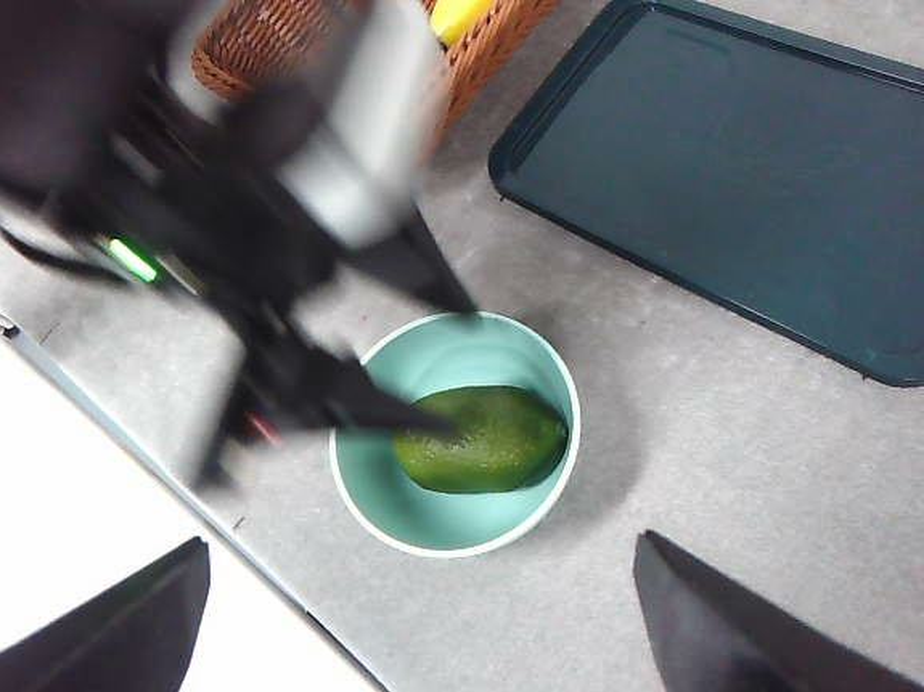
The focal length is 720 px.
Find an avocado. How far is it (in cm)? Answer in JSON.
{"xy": [508, 445], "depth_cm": 33.0}
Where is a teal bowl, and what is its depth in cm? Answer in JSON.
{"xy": [444, 352], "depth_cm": 37.6}
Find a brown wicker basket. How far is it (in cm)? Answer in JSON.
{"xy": [257, 39], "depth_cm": 51.0}
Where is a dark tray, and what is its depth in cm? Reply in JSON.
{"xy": [740, 153], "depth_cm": 39.7}
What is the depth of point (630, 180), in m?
0.413
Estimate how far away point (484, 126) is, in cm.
46.4
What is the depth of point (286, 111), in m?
0.176
